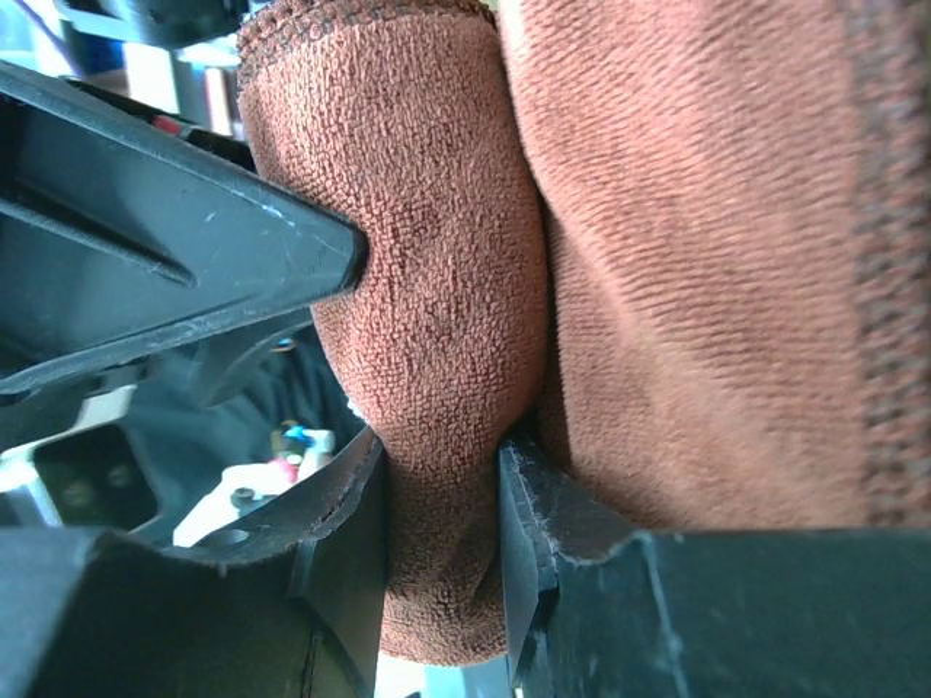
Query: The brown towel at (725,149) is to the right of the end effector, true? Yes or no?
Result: Yes
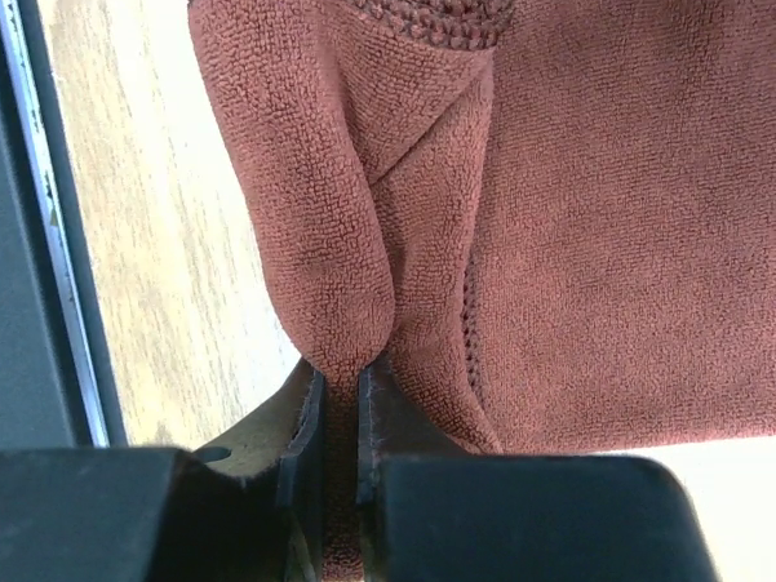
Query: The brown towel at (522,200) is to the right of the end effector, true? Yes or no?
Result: Yes
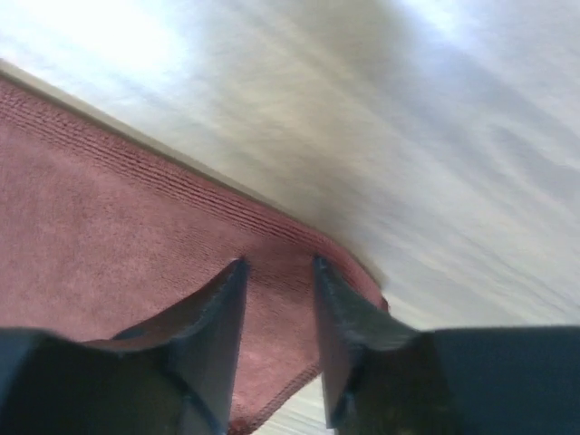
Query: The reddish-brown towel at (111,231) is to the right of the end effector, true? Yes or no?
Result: No
